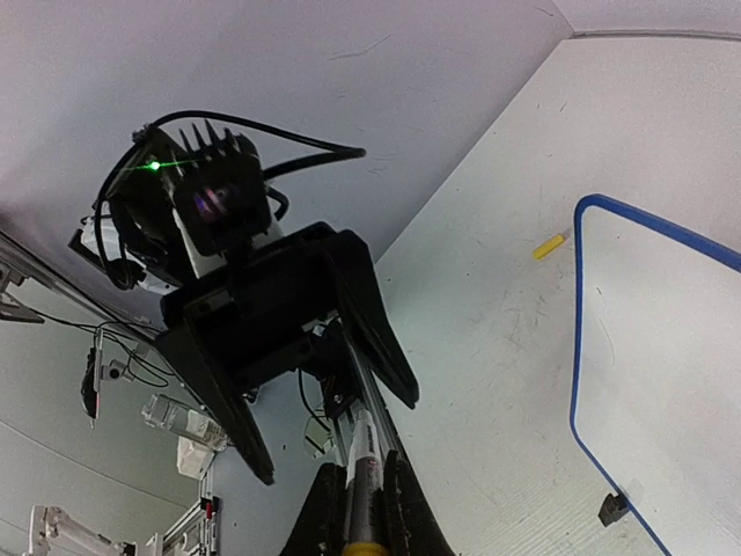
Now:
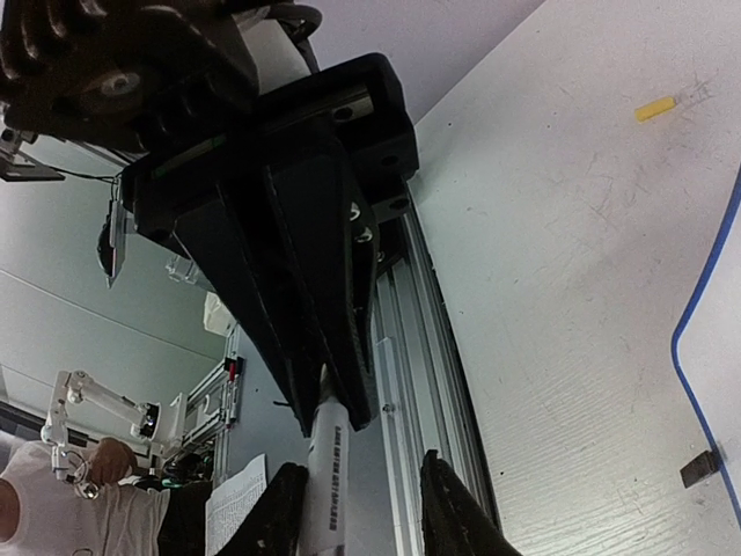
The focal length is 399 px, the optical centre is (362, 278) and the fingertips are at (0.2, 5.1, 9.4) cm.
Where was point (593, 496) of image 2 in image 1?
[536, 554]
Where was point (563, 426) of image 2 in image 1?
[503, 507]
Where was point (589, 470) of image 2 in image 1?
[530, 535]
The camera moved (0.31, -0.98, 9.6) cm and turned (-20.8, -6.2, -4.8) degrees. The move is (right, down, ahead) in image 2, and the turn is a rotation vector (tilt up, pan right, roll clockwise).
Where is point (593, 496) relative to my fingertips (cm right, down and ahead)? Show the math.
Match in image 1: (536, 554)
Lens distortion: too large to triangulate
Estimated depth ≈ 21.7 cm
Right of the camera ≈ 16.1 cm
Down from the camera ≈ 15.1 cm
Offset = (right, down, depth) - fingertips = (16.1, 15.1, 21.7) - (0.2, 5.1, 9.4) = (15.9, 10.0, 12.3) cm
Would the fingertips close on that exact spot? no
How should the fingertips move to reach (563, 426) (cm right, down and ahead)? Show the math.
Match in image 1: (503, 507)
Lens distortion: too large to triangulate
Estimated depth ≈ 26.1 cm
Right of the camera ≈ 15.2 cm
Down from the camera ≈ 11.2 cm
Offset = (right, down, depth) - fingertips = (15.2, 11.2, 26.1) - (0.2, 5.1, 9.4) = (15.0, 6.1, 16.7) cm
Would the fingertips close on that exact spot? no
